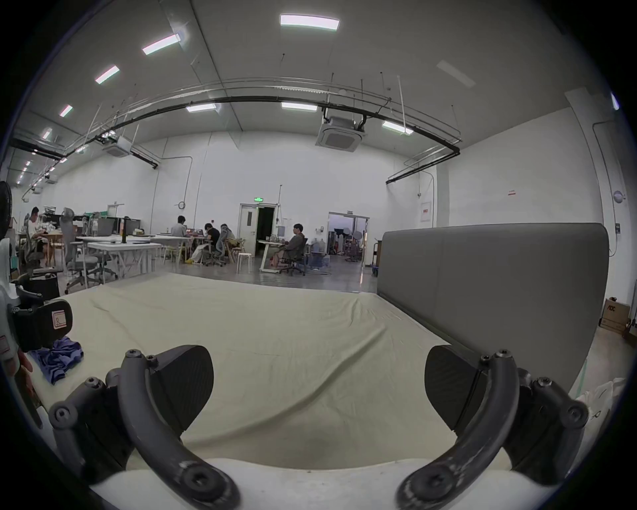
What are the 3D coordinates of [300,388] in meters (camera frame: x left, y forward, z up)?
(0.046, 0.404, -0.340)

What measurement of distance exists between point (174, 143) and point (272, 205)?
593.2cm

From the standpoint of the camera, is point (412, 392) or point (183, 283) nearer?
point (412, 392)

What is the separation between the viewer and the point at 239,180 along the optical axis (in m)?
6.69

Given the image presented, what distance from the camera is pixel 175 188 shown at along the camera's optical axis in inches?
245.76

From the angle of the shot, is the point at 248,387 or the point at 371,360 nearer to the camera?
the point at 248,387

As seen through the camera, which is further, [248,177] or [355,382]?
[248,177]

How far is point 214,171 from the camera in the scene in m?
6.49

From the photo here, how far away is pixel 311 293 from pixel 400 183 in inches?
314.12

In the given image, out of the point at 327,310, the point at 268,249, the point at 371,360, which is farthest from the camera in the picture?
the point at 268,249

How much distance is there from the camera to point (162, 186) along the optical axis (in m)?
6.11

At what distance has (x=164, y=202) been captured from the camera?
20.322 ft

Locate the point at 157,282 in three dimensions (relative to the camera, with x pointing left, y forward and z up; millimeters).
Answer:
(1136, 1001, -194)

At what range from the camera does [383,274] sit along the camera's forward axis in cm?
138.8

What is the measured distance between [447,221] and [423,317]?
7.68 meters

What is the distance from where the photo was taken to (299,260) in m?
4.62

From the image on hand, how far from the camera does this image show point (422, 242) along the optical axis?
0.93 meters

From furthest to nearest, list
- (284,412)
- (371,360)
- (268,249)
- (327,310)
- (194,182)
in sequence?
(194,182)
(268,249)
(327,310)
(371,360)
(284,412)

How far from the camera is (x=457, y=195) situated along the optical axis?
6036mm

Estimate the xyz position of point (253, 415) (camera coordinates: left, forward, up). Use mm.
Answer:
(137, 289, -340)

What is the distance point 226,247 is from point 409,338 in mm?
5180

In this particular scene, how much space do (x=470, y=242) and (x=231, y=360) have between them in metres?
0.95

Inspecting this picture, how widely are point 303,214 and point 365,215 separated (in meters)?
2.51
